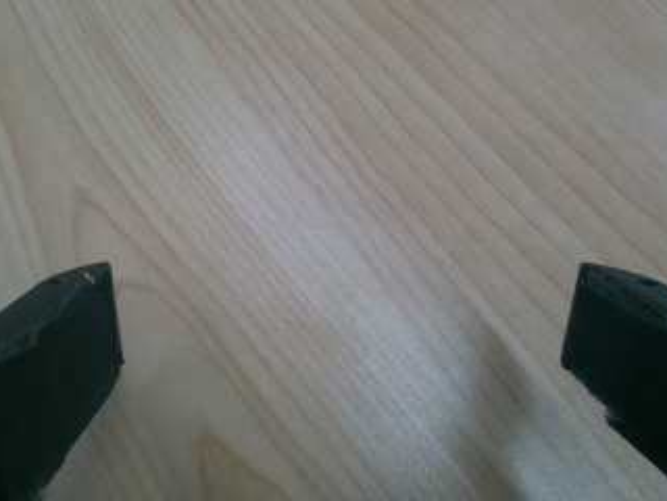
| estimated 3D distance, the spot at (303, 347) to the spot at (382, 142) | 66 mm |
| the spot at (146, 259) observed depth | 114 mm |
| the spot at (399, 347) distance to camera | 111 mm |
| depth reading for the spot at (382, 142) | 137 mm |
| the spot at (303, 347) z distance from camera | 109 mm |
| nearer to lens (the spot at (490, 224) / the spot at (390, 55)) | the spot at (490, 224) |
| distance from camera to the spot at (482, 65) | 155 mm |
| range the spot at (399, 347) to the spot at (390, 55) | 99 mm |
